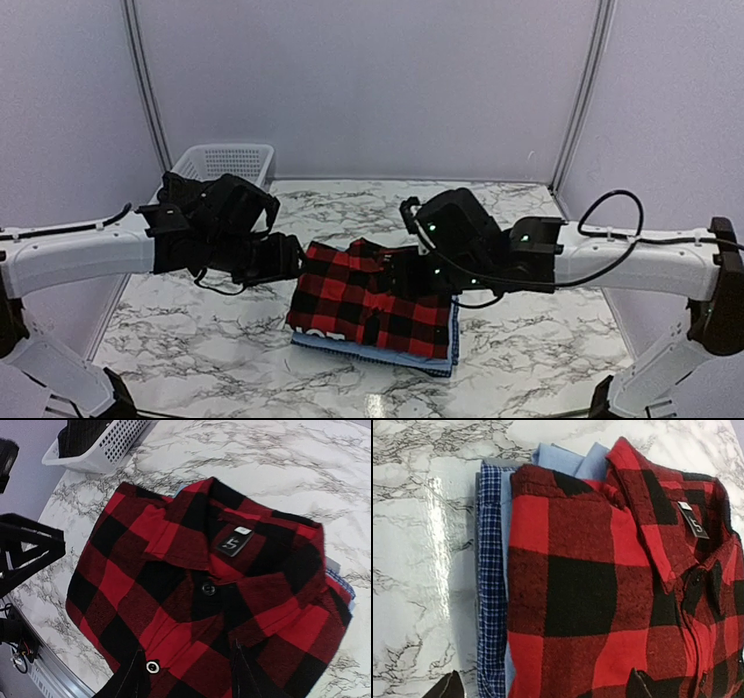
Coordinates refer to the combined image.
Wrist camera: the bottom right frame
The in-plane displacement between the gripper axis and the blue shirt located at (564, 460) amounts to 1.4 cm to the right and 5.7 cm up.
Looking down the gripper's axis, the fingertips are behind the blue shirt located at (564, 460) by 14.3 cm.
